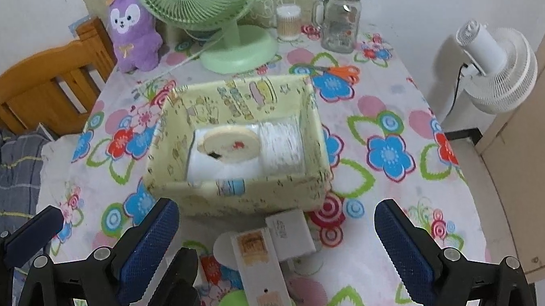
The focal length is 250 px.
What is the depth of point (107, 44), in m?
0.523
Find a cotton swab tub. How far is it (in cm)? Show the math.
Pixel: (288, 21)
Opposite edges: (276, 22), (301, 22)
Size in the image = 301 − 276 = 25 px
Real size ≈ 5.4 cm
Depth = focal length × real size ÷ size in the image = 250 × 5.4 ÷ 25 = 54.0 cm
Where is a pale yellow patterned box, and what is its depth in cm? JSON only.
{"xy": [238, 195], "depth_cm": 23.9}
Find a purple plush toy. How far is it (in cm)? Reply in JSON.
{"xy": [131, 29], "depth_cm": 44.3}
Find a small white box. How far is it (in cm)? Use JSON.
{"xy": [290, 233], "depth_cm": 26.6}
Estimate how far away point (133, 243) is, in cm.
7.2
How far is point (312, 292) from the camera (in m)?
0.242
